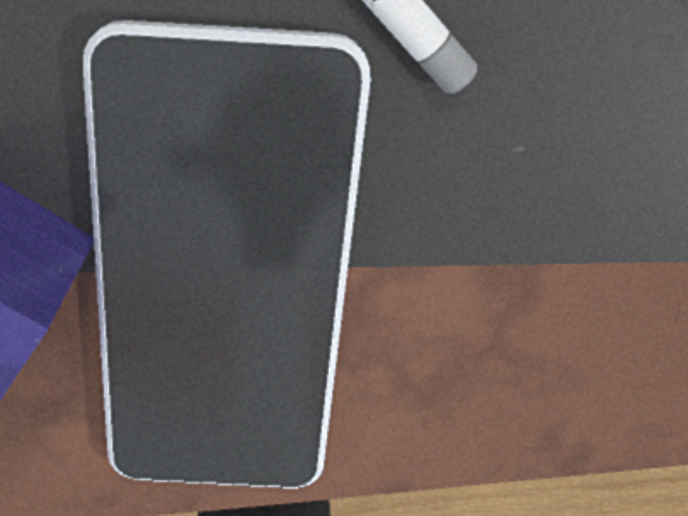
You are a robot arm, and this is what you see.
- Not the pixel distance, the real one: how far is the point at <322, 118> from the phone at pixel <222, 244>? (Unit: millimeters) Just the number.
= 43
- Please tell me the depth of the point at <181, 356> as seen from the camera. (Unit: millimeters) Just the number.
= 207
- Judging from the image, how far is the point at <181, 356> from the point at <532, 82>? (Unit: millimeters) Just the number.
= 119
